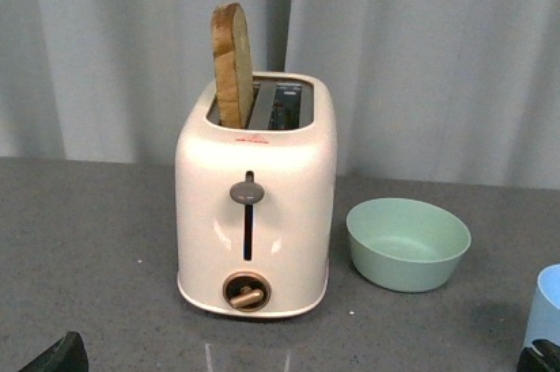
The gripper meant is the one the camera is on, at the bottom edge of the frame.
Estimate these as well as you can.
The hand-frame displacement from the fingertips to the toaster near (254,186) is 0.2 inches left, 3.5 inches down and 10.7 inches forward.
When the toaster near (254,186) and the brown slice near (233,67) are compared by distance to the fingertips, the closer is the toaster.
